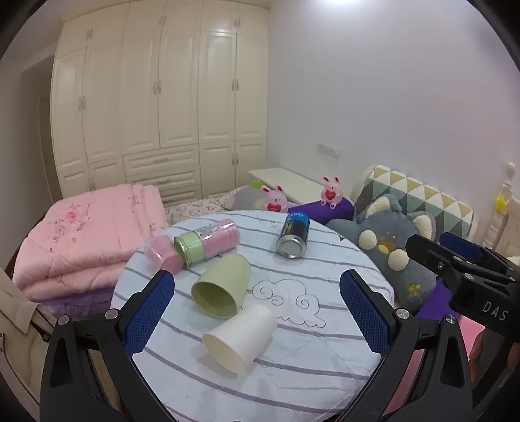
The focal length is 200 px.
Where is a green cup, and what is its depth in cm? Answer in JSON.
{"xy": [226, 287], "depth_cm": 26.6}
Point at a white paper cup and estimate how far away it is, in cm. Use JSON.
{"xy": [235, 343], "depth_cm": 18.6}
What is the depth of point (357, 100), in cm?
107.5
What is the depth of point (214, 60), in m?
1.561
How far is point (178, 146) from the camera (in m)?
1.806
